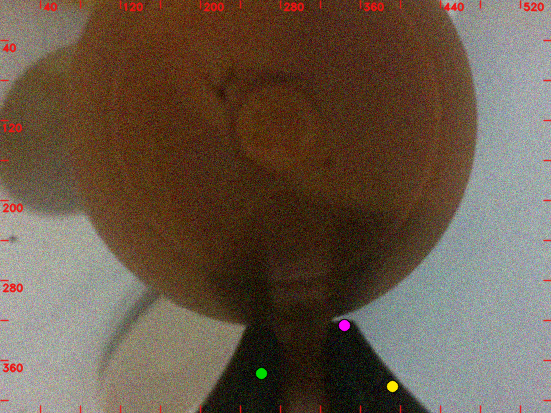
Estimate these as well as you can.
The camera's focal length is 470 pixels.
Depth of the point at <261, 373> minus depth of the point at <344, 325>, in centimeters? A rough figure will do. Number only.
-2
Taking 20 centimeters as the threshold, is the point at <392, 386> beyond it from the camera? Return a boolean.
false
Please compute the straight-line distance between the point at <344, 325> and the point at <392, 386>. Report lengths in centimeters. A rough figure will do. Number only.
3
